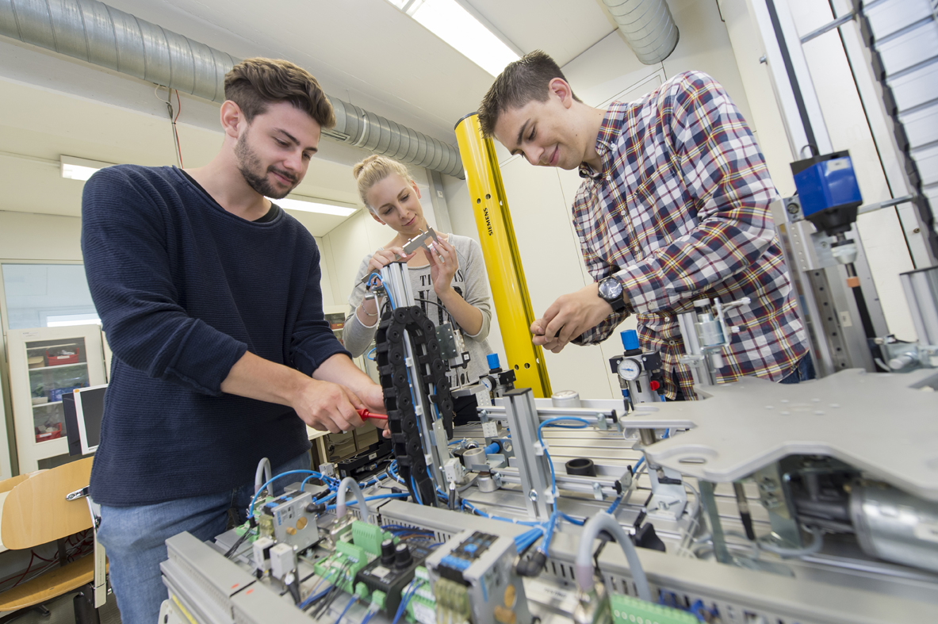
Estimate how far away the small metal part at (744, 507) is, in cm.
52.0
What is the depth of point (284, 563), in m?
0.67
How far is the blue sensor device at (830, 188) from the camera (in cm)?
56.5
